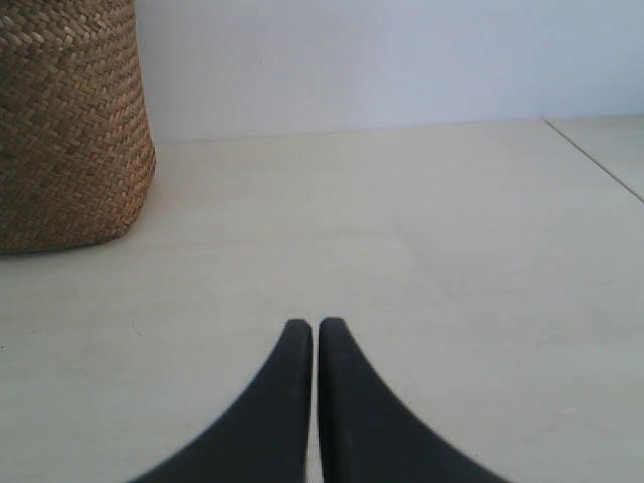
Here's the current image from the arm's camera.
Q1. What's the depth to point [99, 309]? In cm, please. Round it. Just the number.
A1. 40

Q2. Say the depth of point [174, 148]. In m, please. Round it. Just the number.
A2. 0.66

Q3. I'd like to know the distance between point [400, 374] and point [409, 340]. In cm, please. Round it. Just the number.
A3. 3

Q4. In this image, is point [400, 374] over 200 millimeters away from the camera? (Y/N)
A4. Y

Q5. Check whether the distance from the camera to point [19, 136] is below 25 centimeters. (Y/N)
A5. N

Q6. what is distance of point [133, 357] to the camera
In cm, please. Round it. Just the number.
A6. 36

